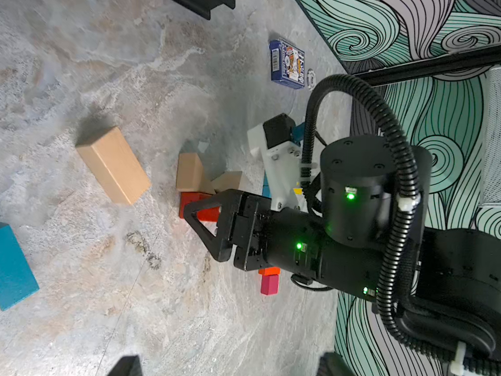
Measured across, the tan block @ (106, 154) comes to 4 centimetres.
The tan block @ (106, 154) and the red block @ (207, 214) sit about 13 centimetres from each other.
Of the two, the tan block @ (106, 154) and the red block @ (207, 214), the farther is the red block.
